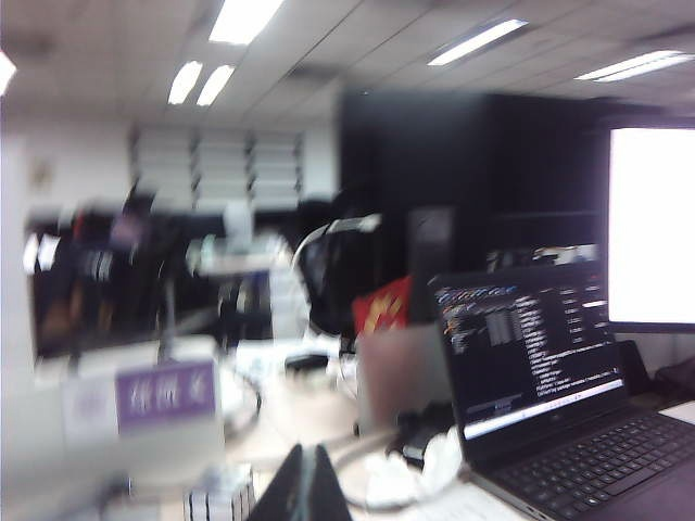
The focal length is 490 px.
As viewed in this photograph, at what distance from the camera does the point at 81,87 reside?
4436 mm

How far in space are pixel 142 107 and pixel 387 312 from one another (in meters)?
4.984

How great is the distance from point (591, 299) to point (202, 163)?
5.002m

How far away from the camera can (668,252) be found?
77.3 cm

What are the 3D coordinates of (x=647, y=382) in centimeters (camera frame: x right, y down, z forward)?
(51.5, 21.7, 86.9)

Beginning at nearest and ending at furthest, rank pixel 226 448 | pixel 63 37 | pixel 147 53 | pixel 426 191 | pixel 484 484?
pixel 484 484 → pixel 226 448 → pixel 426 191 → pixel 63 37 → pixel 147 53

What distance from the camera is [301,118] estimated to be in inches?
211.72

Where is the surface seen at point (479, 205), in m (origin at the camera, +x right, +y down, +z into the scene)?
(0.235, -0.100, 0.926)

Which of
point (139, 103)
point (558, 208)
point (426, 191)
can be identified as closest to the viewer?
point (426, 191)

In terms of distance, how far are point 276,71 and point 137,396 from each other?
13.121 feet

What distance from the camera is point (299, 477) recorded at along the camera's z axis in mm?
85

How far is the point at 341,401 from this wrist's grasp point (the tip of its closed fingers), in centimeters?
85.8

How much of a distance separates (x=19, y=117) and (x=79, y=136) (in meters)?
0.543

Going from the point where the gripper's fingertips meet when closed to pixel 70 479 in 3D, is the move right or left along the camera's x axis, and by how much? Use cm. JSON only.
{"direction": "left", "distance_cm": 34.2}

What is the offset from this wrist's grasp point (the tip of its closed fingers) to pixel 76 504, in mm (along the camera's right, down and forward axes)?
(-287, 225, 432)

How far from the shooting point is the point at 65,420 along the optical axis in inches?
23.82

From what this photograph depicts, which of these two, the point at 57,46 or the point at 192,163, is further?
the point at 192,163

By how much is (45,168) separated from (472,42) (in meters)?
4.104

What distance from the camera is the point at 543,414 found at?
68.0 cm

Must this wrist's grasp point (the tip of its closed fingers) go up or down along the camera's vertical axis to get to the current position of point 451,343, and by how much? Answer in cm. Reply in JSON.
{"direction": "down", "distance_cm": 7.2}

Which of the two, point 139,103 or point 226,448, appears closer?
point 226,448

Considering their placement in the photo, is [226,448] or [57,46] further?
[57,46]

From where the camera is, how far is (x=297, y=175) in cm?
552.3

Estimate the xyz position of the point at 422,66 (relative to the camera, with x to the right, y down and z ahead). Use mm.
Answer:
(583, -1620, 4176)

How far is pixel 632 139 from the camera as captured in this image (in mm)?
771

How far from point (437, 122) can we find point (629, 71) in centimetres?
434.3

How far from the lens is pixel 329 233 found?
36.49 inches
